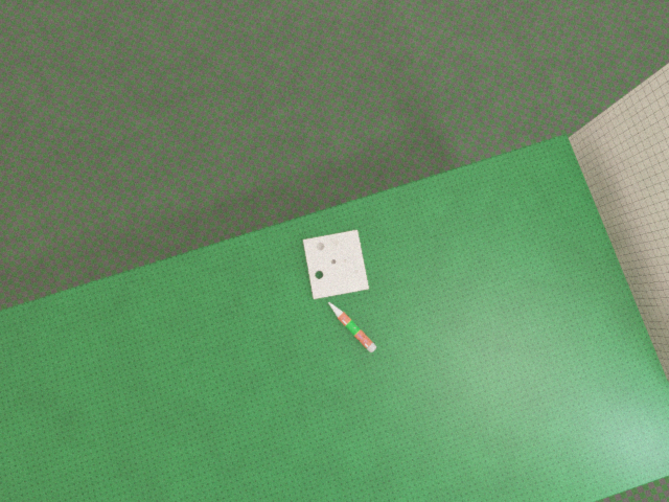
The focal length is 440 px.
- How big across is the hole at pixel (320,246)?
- 13 millimetres
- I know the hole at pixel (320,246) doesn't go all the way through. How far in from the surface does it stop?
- 8 millimetres
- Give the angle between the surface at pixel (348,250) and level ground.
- 0°
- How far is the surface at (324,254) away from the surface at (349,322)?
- 117 millimetres
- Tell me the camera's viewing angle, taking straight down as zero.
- 8°
